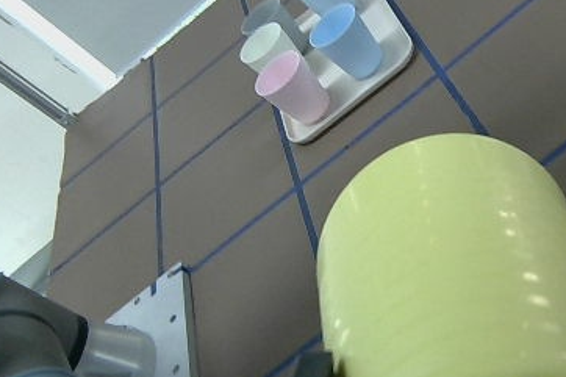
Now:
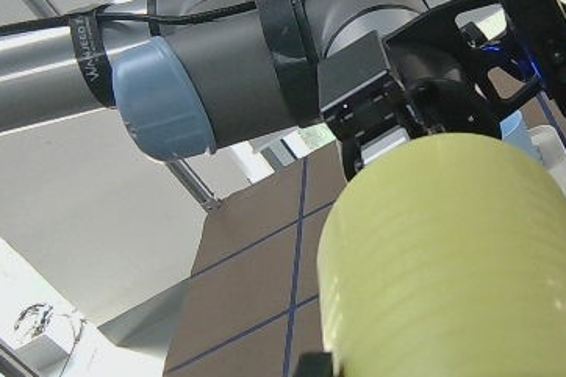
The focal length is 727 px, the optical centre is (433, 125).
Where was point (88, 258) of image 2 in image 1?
out of view
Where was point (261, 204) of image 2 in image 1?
[115, 108]
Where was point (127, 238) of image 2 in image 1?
[6, 190]
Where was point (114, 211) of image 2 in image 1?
out of view
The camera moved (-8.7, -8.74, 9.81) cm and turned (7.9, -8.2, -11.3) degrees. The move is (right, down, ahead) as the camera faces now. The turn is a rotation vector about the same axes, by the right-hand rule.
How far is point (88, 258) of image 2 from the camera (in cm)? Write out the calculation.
In image 1: out of view, so can't triangulate
Depth by eye ~ 293.0 cm
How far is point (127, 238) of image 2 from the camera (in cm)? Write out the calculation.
In image 1: (6, 190)
Lens distortion: small
Corrected for the turn = (6, 190) rotated by (-7.9, 8.2, 11.3) degrees = (117, 213)
Disparity in y = 213 - 238 = -25 px
Pixels from centre = 213 - 125 = 88 px
Depth = (focal length * move down - pixels from centre * move ahead) / disparity = (727 * (-8.74) - 88 * 9.81) / (-25) = (-6353.98 - 863.28) / (-25) = -7217.26 / (-25) = 288.7 cm
